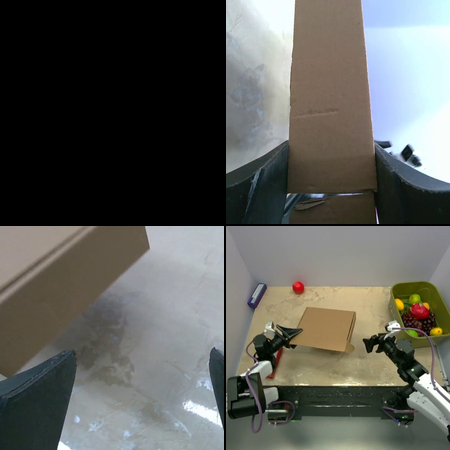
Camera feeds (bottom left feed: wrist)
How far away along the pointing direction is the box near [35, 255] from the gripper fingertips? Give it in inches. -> 3.0 inches
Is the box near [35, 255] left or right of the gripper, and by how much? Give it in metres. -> left: 0.082 metres
